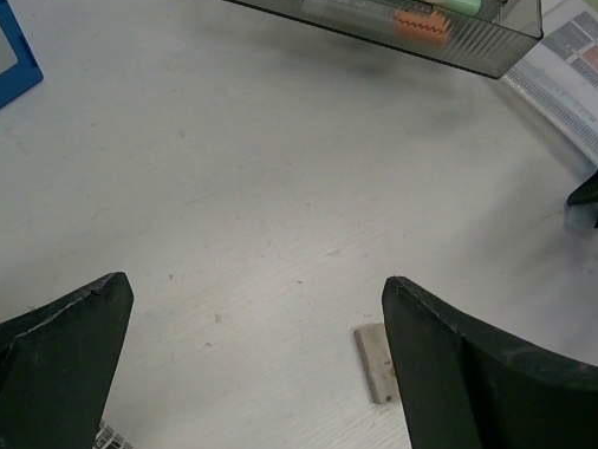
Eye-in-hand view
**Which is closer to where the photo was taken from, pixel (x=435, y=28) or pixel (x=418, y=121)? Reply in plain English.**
Pixel (x=435, y=28) is in front.

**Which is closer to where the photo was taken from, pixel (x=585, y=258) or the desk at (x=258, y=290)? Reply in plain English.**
The desk at (x=258, y=290) is in front.

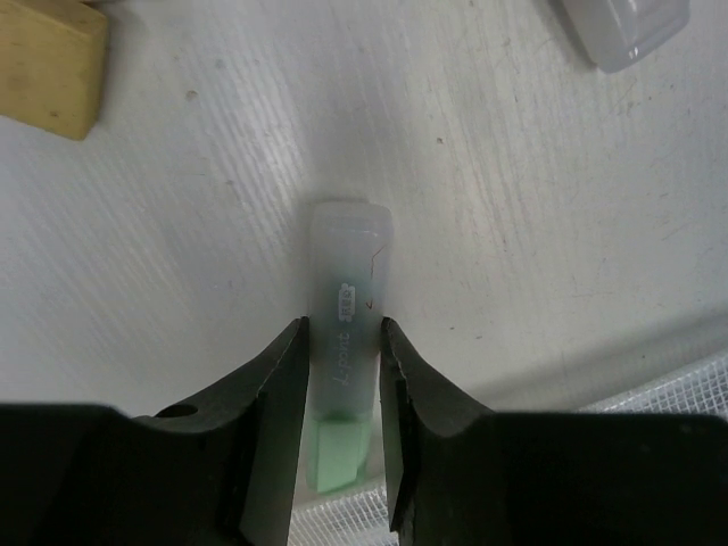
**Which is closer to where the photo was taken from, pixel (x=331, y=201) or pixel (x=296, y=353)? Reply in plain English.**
Pixel (x=296, y=353) is in front.

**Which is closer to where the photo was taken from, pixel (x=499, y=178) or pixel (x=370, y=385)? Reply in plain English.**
Pixel (x=499, y=178) is in front.

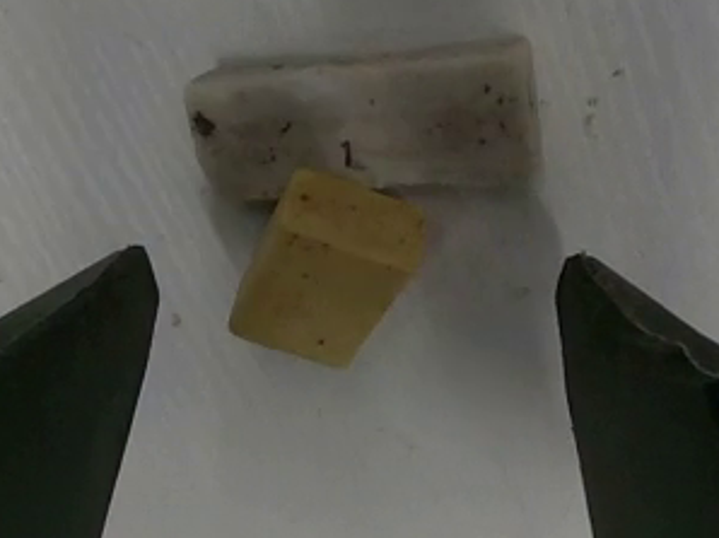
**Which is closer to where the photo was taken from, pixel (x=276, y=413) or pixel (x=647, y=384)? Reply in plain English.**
Pixel (x=647, y=384) is in front.

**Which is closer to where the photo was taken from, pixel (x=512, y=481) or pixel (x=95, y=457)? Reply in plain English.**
Pixel (x=95, y=457) is in front.

